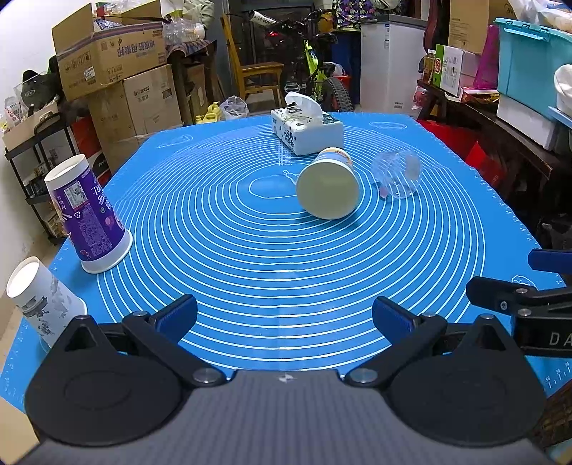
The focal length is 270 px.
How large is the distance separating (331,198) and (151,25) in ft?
3.971

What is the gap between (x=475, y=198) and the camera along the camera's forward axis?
31.8 cm

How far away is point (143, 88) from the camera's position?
0.871 m

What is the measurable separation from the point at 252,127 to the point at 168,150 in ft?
0.616

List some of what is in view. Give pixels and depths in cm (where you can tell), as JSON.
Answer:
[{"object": "blue mat", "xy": [250, 268], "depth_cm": 25.3}, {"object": "teal bin", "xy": [529, 64]}, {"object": "purple cup", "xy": [88, 214], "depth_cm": 22.3}, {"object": "white printed cup", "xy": [43, 300]}, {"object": "clear plastic cup", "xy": [396, 174]}, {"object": "tissue box", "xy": [307, 131], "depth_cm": 39.9}]

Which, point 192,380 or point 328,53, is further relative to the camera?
point 328,53

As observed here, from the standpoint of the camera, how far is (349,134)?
496 mm

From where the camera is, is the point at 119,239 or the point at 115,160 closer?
the point at 119,239

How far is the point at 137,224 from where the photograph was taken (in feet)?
1.052

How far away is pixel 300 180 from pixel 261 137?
0.268 m

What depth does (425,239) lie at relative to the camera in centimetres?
26.6

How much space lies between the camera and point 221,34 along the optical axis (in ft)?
5.233

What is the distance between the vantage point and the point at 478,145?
2.314ft

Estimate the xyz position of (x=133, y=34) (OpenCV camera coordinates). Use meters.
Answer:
(-0.614, -0.800, 0.710)

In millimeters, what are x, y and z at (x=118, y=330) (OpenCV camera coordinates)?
(-63, 36, 81)

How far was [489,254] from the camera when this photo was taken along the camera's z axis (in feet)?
0.787

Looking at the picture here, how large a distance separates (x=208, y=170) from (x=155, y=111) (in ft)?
2.787

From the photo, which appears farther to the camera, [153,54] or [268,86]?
[268,86]
